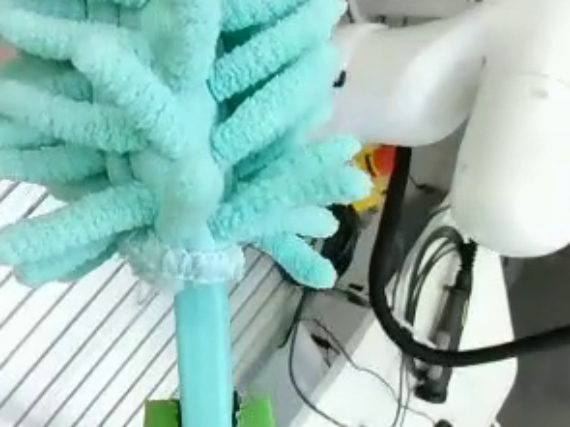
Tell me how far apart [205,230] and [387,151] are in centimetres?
76.0

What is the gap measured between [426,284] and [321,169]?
893 mm

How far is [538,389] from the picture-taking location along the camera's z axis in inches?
106.80

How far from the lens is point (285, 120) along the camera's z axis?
4.27 inches

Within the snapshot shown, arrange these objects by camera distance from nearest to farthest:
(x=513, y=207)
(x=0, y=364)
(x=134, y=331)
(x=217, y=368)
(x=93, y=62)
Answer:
(x=93, y=62) < (x=217, y=368) < (x=513, y=207) < (x=0, y=364) < (x=134, y=331)

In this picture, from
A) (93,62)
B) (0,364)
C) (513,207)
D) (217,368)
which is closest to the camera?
(93,62)

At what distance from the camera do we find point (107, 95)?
0.099 metres

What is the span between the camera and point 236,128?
0.345 feet

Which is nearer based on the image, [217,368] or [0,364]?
[217,368]

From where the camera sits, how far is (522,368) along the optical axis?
2800 millimetres

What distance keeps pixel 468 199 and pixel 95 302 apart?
0.375m

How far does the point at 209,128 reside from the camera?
103 mm

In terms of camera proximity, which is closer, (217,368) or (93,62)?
(93,62)

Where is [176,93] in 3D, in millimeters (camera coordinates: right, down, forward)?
(-15, -17, 100)

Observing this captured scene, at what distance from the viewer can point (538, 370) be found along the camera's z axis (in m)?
2.771

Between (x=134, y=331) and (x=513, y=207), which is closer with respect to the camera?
(x=513, y=207)

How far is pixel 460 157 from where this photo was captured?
1.829 ft

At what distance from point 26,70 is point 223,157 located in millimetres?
36

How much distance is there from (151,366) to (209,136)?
68.9 cm

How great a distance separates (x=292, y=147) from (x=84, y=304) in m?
0.597

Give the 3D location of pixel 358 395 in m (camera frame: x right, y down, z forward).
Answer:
(0.099, 0.235, 0.896)

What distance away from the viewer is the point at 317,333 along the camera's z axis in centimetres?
91.4

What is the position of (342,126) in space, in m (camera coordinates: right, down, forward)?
(0.055, -0.082, 0.658)
